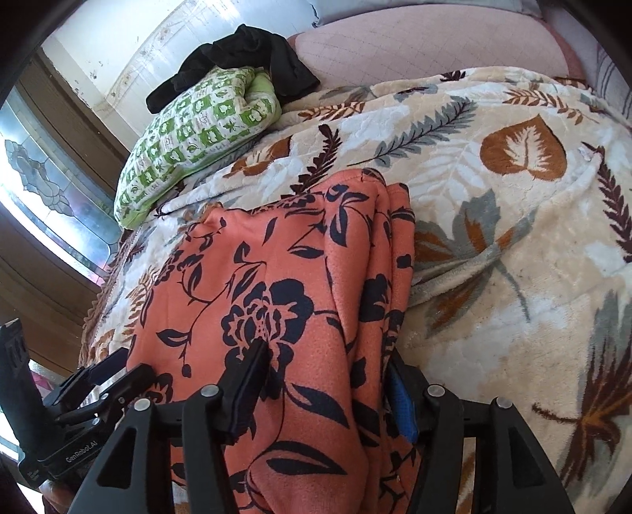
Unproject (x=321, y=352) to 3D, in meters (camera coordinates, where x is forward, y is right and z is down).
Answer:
(0.094, 0.000, 0.029)

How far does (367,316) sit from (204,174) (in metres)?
0.507

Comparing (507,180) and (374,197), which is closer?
(374,197)

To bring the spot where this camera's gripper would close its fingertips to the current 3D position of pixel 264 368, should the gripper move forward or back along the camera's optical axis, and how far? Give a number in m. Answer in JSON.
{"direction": "back", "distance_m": 0.028}

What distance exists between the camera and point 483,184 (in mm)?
183

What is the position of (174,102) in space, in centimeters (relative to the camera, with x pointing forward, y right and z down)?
(36.8, -33.4, -40.2)

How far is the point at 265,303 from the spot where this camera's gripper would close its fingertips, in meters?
0.038

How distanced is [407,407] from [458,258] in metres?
0.130

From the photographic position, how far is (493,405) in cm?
6.2

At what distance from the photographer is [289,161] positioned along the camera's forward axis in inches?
12.76

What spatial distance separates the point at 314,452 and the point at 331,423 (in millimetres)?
13

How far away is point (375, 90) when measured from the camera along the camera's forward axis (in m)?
0.359

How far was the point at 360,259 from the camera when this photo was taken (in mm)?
117

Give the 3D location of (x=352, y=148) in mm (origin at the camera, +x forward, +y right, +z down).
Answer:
(289, 43, -174)

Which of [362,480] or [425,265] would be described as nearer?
[362,480]

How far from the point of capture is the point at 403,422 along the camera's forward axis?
0.241 ft

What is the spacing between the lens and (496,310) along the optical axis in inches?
5.08

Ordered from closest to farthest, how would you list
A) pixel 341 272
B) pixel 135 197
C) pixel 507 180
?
pixel 341 272 < pixel 507 180 < pixel 135 197

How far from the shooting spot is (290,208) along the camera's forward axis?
169mm

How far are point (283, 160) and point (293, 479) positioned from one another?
362mm

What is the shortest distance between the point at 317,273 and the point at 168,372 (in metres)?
0.137

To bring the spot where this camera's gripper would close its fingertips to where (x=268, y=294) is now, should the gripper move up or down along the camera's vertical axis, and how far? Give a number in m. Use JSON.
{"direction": "up", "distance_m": 0.028}

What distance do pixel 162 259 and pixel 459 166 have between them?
46.1 centimetres

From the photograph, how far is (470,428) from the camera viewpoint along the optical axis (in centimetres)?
6.1

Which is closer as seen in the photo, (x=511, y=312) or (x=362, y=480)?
(x=362, y=480)

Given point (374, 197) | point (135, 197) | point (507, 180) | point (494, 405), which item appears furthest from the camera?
point (135, 197)

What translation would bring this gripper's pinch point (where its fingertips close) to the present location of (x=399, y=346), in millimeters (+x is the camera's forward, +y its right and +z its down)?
(20, 51, 8)
